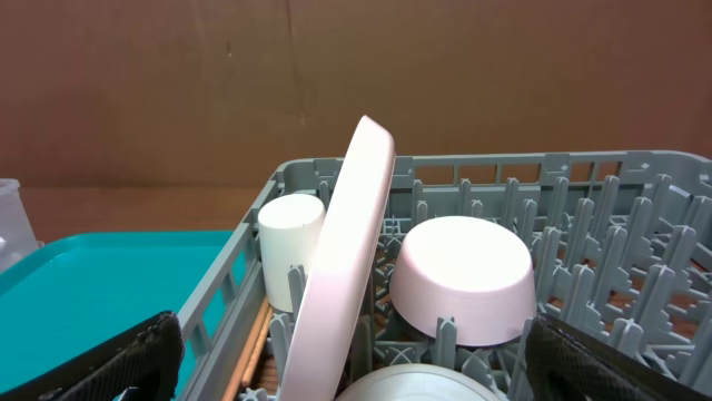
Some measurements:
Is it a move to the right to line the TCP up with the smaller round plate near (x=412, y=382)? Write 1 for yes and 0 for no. 1
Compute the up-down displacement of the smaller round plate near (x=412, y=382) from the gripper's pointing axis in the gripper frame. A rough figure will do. Down: 3 inches.
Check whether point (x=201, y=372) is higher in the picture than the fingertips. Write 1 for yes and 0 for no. 0.
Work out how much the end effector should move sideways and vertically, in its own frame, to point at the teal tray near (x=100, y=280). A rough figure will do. Left: 12 inches, down: 7 inches.
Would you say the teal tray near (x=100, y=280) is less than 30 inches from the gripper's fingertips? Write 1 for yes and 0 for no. 1
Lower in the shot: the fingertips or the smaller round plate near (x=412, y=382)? The smaller round plate near (x=412, y=382).
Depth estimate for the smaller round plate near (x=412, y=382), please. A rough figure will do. 7 inches.
